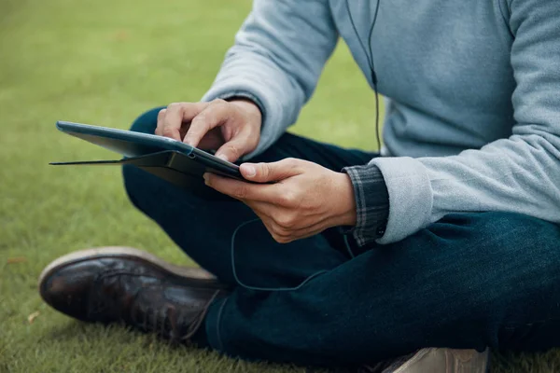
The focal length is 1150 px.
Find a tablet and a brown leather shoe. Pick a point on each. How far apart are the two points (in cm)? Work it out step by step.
Tablet: at (149, 146), depth: about 121.7 cm
Brown leather shoe: at (131, 290), depth: about 153.6 cm
Offset across the image: about 19.1 cm
Depth offset = 153.6 - 121.7 = 31.9 cm
Straight-line distance = sqrt(offset across the image^2 + depth offset^2) = sqrt(19.1^2 + 31.9^2) = 37.2 cm
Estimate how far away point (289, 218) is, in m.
1.204
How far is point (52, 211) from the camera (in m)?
2.020
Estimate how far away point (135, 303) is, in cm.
152.1
